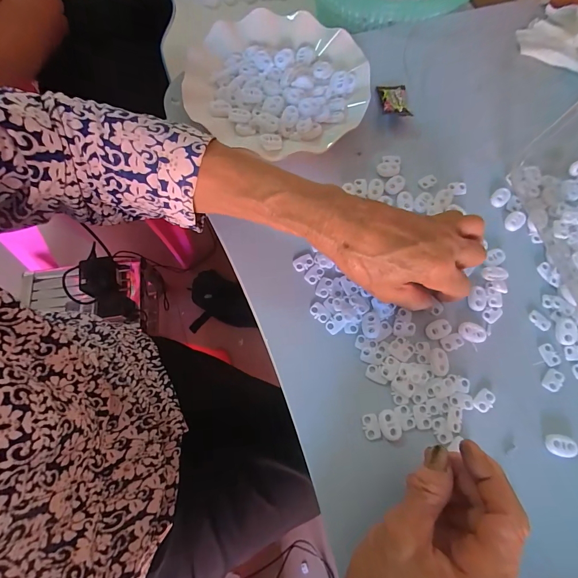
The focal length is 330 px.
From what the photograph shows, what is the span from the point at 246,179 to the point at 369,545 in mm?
245

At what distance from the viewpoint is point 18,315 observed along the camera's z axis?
234 millimetres

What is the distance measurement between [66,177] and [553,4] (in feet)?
1.848

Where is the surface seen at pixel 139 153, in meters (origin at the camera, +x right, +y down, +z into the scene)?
(-0.106, -0.096, 0.234)

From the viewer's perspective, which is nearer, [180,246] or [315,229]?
[315,229]

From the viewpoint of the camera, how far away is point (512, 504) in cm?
17.8

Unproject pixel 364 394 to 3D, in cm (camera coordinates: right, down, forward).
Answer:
(6.0, 8.4, 26.3)

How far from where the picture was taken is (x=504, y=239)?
0.310 m

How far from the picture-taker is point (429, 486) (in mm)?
197

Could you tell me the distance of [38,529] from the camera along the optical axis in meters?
0.216

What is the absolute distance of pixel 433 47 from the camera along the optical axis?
0.387 m

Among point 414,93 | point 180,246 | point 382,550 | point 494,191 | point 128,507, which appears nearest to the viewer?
point 382,550

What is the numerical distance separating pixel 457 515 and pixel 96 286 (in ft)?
2.738

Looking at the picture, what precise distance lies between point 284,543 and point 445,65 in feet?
3.119

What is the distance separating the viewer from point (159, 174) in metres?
0.236

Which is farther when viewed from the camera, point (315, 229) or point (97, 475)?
point (97, 475)

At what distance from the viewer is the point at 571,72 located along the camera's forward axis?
0.369 metres

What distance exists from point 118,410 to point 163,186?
8.99 inches

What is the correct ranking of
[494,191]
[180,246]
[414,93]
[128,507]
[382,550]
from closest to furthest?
[382,550], [128,507], [494,191], [414,93], [180,246]

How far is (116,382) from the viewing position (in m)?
0.339

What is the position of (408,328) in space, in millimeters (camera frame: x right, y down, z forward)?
(101, 33, 279)

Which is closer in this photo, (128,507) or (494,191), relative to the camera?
(128,507)

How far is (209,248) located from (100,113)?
84.6cm
